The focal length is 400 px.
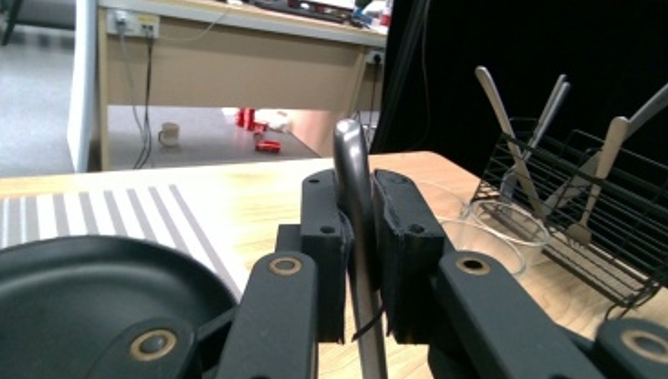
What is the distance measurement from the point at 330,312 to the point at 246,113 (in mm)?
2470

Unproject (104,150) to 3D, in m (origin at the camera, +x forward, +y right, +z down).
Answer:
(1.523, -0.909, -0.155)

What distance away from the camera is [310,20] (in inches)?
70.04

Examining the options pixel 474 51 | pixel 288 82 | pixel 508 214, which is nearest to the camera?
pixel 508 214

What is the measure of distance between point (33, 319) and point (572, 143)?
1353mm

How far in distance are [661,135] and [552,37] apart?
1.396 ft

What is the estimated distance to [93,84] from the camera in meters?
1.396

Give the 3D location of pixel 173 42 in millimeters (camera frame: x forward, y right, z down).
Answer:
(1445, -601, -550)

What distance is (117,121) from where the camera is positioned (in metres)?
2.046

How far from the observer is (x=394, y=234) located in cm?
8.1

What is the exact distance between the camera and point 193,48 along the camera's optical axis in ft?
4.914

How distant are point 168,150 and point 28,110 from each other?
79.6 cm

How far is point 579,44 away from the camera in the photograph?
118.2 centimetres

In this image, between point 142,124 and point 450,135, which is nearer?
point 450,135

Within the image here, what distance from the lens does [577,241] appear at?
0.467 metres

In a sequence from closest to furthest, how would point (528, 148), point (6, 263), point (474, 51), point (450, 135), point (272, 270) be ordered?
point (272, 270)
point (6, 263)
point (528, 148)
point (474, 51)
point (450, 135)

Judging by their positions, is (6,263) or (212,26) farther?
(212,26)

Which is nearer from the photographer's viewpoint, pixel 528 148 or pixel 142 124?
pixel 528 148

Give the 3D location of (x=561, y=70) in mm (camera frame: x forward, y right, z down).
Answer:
(1232, 702, -369)

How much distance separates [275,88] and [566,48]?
1141 millimetres

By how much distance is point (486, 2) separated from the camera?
142.0 centimetres

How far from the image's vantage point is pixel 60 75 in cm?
249.6

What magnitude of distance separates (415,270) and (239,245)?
0.330 m
